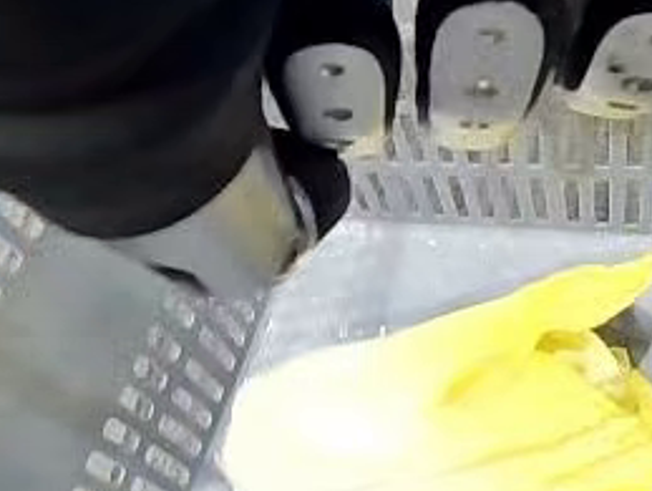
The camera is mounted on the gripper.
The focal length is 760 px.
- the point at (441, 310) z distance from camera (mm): 371
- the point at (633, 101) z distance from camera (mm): 103
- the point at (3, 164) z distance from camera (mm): 72
